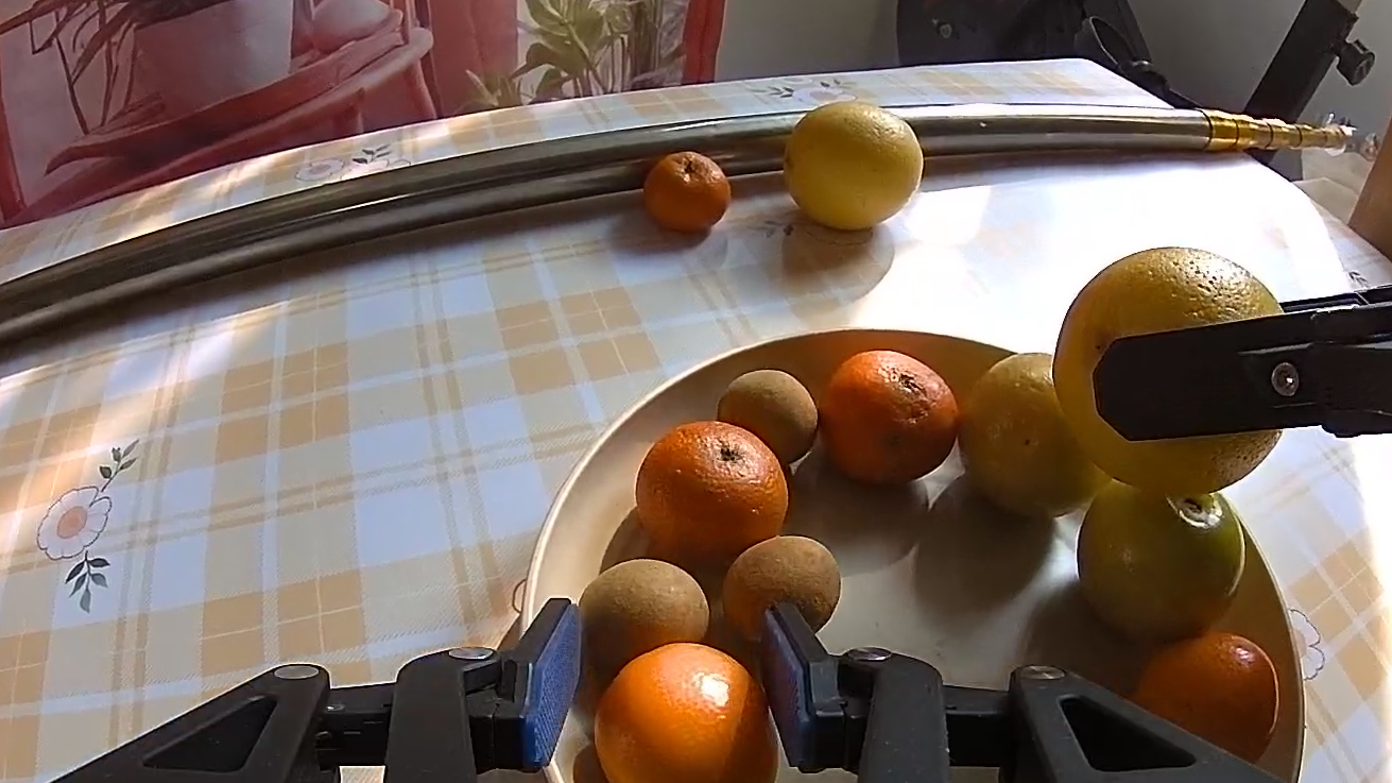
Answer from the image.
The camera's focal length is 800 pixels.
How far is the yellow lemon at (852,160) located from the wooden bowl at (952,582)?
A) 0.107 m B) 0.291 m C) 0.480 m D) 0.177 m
D
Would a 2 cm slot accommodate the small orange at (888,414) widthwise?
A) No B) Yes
A
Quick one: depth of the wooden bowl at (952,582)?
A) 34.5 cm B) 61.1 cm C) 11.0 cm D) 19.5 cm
D
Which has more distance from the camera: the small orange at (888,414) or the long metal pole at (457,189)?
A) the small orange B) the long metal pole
B
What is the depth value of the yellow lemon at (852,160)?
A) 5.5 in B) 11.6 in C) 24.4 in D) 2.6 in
B
